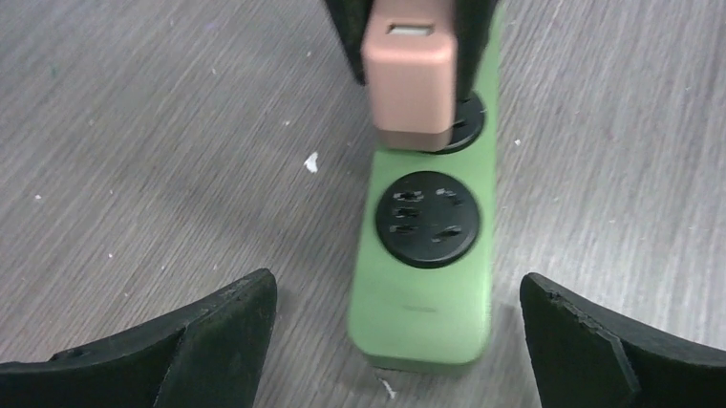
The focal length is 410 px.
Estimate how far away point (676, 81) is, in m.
0.202
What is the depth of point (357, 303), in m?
0.131
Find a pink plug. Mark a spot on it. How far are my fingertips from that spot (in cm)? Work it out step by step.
Where the fingertips would meet: pixel (397, 281), depth: about 14.9 cm
Pink plug: pixel (411, 81), depth: about 11.7 cm
Forward = object depth - fingertip depth = 11.7 - 14.9 = -3.2 cm
Right of the fingertips: about 0.4 cm
Down from the fingertips: about -6.1 cm
Distance = sqrt(forward^2 + right^2 + down^2) = sqrt((-3.2)^2 + 0.4^2 + (-6.1)^2) = 6.9 cm
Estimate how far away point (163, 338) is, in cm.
8.4
